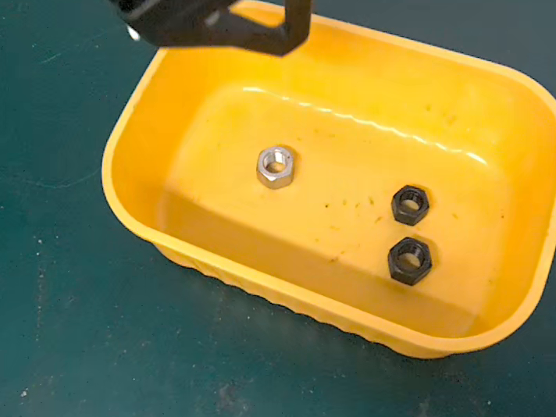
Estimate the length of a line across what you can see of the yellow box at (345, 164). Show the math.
True size ≈ 17.0 cm
Edges: (289, 307), (396, 36)
Size in the image = √((396 - 289)² + (307 - 36)²) = 291 px
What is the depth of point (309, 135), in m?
0.379
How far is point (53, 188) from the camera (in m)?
0.384
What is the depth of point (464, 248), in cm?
33.8
